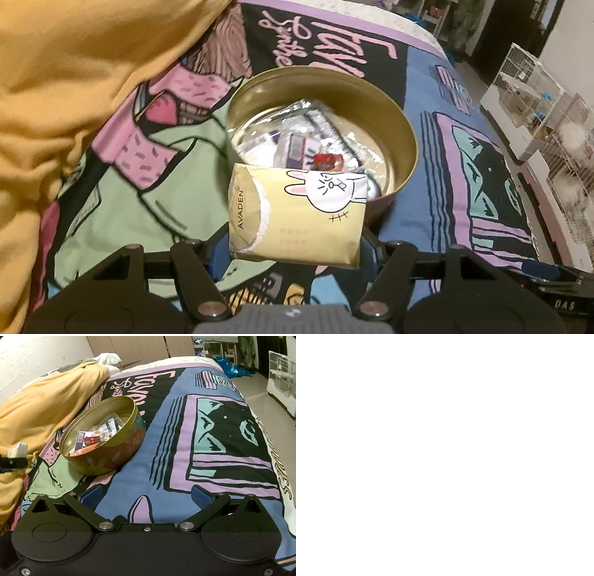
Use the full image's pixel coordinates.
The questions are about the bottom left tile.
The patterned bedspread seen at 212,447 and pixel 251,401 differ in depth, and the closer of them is the patterned bedspread seen at 212,447.
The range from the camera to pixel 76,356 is 1452 mm.
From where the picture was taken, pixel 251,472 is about 204 mm away.
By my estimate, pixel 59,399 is 539 mm from the camera.
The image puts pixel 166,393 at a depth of 482 mm.
